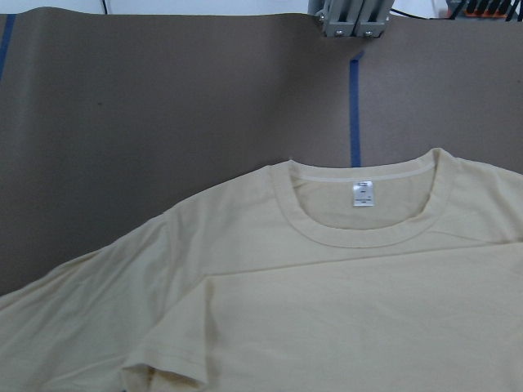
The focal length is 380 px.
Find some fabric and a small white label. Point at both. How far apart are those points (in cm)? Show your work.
Fabric: pixel (264, 285), depth ≈ 35.9 cm
Small white label: pixel (364, 191), depth ≈ 38.2 cm
Gap across the image ≈ 13.5 cm
Depth gap = 38.2 - 35.9 = 2.3 cm
Distance = √(gap across the image² + depth gap²) = √(13.5² + 2.3²) = 13.7 cm
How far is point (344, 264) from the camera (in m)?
0.364
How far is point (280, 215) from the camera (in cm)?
37.6
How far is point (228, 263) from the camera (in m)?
0.364
